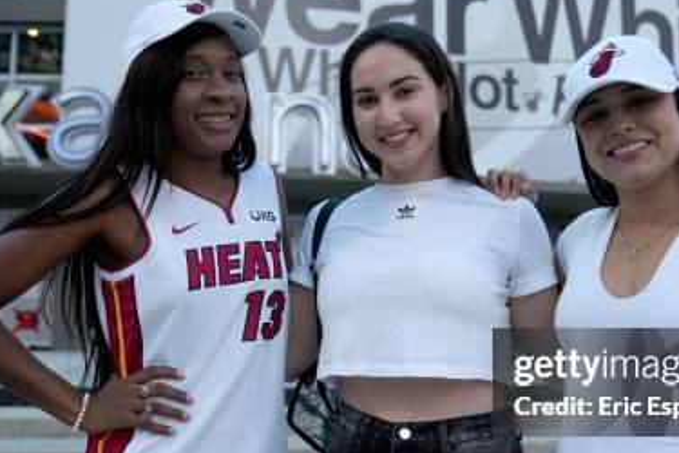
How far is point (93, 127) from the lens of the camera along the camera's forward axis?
48.5ft

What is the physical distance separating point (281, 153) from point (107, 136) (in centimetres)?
1307

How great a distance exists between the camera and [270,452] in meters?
2.17

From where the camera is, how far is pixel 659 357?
1738 millimetres

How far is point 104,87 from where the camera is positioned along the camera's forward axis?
16.1 meters

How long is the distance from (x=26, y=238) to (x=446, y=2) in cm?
1626

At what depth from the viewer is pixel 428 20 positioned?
17.2 meters

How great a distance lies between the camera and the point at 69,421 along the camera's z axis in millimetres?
2124

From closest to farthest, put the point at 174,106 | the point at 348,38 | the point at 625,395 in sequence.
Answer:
the point at 625,395 → the point at 174,106 → the point at 348,38

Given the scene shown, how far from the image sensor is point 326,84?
16.6m

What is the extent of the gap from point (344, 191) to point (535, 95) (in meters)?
4.63

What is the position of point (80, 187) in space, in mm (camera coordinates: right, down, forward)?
(-637, -95, 2104)

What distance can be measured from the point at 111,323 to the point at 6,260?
29 centimetres

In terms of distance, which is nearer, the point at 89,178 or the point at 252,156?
the point at 89,178

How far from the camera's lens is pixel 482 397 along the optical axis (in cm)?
202

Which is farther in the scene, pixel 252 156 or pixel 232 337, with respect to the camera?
pixel 252 156

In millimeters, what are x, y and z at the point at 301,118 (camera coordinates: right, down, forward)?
(-715, -2057, 16079)

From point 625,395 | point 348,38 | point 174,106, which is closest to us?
point 625,395

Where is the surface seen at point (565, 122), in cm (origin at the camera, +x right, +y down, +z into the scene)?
(54, -25, 194)

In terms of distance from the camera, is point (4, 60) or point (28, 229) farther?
point (4, 60)

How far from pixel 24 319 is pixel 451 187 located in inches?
604

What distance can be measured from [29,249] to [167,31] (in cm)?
64

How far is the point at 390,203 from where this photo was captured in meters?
2.25
